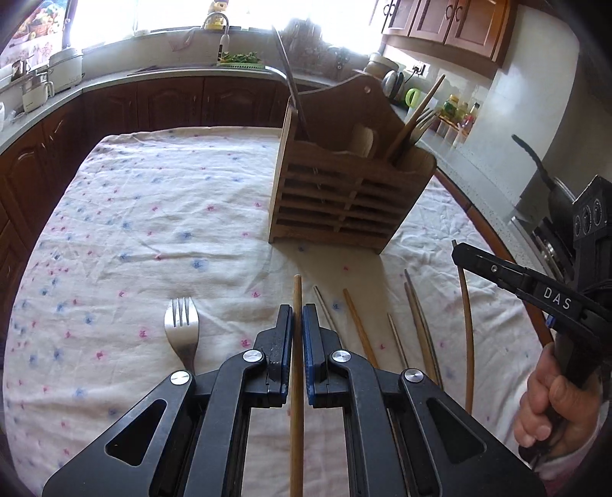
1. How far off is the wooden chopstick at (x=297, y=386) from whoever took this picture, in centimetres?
Looks like 10.5 cm.
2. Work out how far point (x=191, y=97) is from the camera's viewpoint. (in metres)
It's roughly 0.889 m from the lens.
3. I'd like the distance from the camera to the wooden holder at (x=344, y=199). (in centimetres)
Roughly 21.7 cm from the viewpoint.
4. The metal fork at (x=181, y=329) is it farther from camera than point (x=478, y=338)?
No.
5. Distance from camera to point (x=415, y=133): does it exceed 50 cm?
No.
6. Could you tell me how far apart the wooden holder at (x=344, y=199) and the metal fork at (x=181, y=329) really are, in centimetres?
Roughly 18.2 cm.
